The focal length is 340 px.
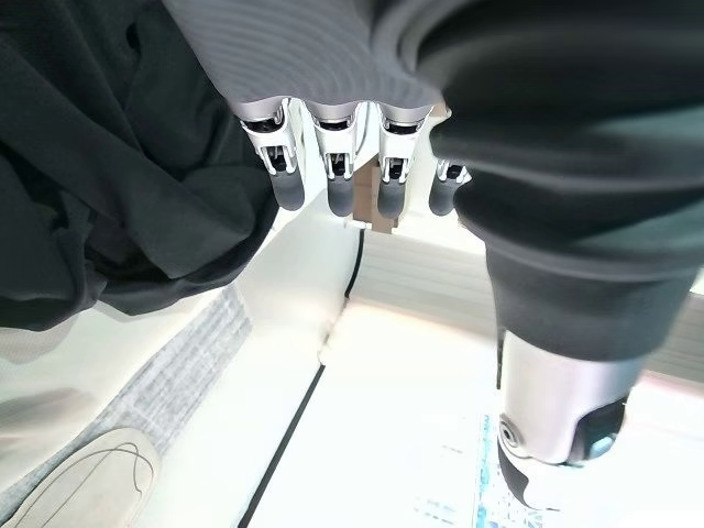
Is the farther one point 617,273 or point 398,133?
point 398,133

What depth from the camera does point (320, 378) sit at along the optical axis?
8.034 feet

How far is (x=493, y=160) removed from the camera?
0.202 ft

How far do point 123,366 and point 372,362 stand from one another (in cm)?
217.6

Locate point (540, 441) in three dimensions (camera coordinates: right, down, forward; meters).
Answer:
(0.070, 0.062, 0.138)

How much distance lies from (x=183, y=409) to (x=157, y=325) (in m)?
0.97

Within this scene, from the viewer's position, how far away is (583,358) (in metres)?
0.10

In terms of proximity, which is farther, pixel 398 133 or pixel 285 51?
pixel 398 133

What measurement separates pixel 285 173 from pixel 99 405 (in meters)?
0.46

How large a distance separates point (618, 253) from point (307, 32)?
0.07 metres

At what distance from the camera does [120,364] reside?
419mm

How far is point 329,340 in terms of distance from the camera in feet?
8.56

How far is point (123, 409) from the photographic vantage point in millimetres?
983

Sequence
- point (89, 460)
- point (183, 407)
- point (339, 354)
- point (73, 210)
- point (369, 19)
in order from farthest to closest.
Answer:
point (339, 354) → point (183, 407) → point (89, 460) → point (73, 210) → point (369, 19)

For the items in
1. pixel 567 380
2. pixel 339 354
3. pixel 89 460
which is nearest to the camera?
pixel 567 380

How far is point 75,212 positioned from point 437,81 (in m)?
0.29

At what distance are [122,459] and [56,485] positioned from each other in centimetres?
18.5

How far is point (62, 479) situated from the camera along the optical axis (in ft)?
2.77

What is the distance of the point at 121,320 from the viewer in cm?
39.0

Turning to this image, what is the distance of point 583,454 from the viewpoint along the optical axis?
13.2 centimetres

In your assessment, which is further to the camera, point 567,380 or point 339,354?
point 339,354

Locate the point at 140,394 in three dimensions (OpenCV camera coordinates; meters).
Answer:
(-0.660, 0.329, 1.031)

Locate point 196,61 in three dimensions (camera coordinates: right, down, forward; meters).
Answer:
(-0.147, -0.197, 0.308)
